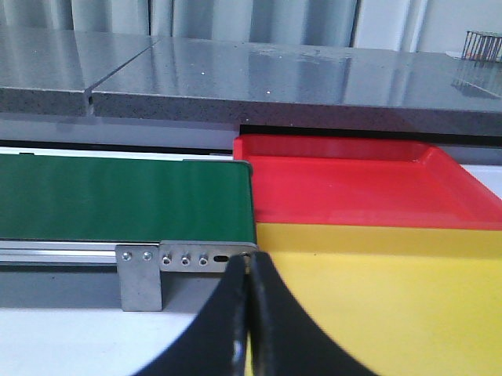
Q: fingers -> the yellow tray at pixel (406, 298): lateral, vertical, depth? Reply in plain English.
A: Roughly 14.1 cm to the right, 15.7 cm down and 19.9 cm forward.
